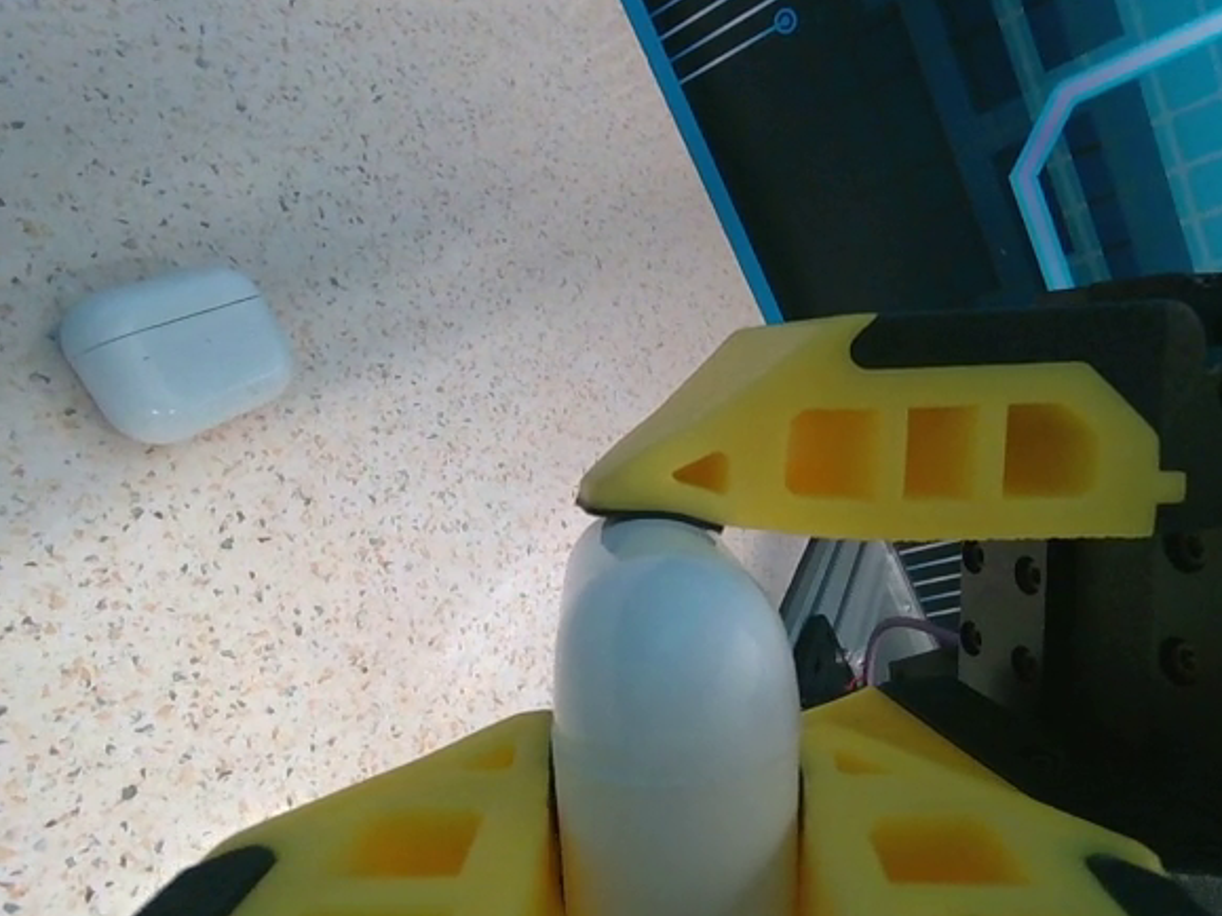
Which side, left or right, should the arm veer to deliberately nudge the lid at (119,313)?
Left.
Of two statements, 'the lid is left of the centre' and 'the lid is right of the centre', which is true, the second or the first?
The first.
